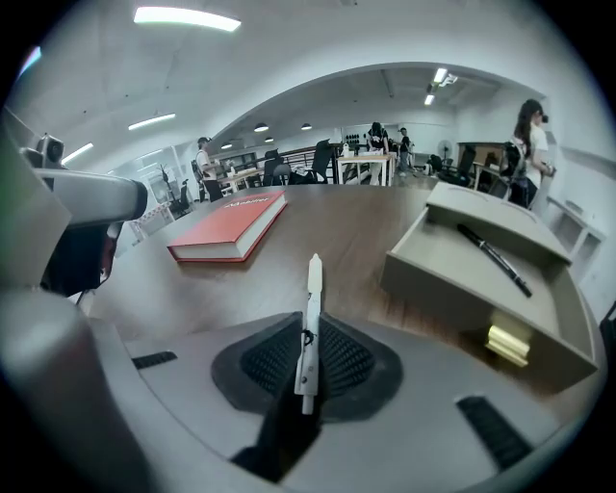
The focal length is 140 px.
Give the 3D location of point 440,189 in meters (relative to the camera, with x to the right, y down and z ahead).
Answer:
(0.242, -0.103, 0.204)

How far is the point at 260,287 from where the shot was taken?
0.504ft

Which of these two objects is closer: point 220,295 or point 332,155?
point 220,295

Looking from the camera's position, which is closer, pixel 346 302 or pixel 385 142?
pixel 346 302

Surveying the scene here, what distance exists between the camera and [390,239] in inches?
7.38

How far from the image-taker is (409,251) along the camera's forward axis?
15.4 centimetres

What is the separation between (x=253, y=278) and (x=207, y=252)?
11.0 centimetres

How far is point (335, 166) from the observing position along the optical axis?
2.273 m

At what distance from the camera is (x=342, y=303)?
0.404 ft

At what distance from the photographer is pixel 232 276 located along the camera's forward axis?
174 mm

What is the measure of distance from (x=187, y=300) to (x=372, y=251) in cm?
24.3

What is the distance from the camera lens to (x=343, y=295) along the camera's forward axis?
131 mm

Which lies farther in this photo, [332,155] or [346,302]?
[332,155]

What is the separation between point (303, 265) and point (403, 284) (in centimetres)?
10.9

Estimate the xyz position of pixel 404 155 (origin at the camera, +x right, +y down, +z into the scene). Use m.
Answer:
(2.959, -2.771, 3.609)

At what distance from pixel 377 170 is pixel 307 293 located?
11.571 ft

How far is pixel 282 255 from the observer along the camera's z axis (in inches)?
7.73
